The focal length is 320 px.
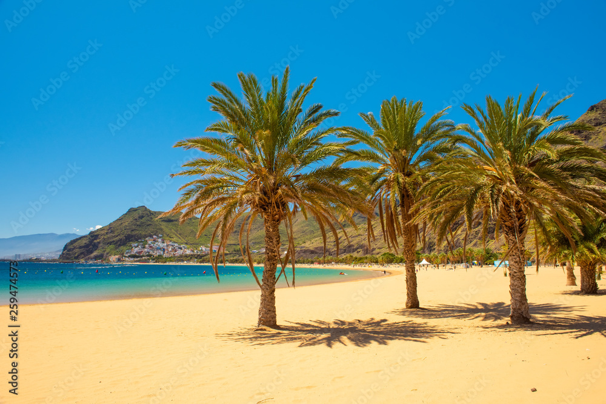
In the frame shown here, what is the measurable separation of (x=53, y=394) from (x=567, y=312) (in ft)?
47.1

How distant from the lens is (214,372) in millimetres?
6199

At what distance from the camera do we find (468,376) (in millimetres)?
5180

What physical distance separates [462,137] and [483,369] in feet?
23.4

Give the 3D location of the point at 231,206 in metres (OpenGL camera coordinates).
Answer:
(-2.29, -0.14, -10.18)

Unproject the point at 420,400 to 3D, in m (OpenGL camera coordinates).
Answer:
(1.63, -2.75, -4.43)

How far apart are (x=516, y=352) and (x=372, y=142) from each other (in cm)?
886

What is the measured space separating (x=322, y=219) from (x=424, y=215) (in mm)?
3428

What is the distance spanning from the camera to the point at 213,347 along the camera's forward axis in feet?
27.1

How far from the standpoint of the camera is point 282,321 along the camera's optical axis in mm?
12070

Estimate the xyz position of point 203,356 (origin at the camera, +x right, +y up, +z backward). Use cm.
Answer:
(-230, -359, -744)

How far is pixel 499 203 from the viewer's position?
344 inches

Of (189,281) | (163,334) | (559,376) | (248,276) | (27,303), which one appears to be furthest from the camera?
(248,276)

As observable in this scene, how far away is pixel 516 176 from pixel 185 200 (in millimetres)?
10120

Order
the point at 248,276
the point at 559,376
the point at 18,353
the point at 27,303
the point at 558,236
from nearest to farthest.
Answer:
the point at 559,376 < the point at 18,353 < the point at 558,236 < the point at 27,303 < the point at 248,276

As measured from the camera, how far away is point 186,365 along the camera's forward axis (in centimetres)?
676

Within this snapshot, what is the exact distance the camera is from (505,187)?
8734 mm

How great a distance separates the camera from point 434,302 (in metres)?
15.5

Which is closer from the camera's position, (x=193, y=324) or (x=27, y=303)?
(x=193, y=324)

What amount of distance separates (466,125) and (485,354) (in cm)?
717

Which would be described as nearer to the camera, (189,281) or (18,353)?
(18,353)

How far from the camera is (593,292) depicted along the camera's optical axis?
48.1 feet

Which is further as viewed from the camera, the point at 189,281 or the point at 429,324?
the point at 189,281
